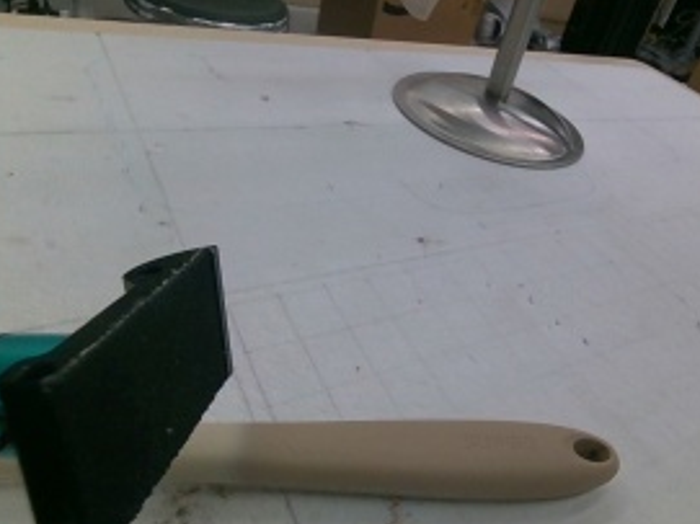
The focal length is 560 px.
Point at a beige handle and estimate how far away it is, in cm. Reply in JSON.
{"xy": [466, 460], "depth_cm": 16.6}
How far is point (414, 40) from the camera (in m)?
1.872
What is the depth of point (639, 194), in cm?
38.7
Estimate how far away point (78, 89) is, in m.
0.301
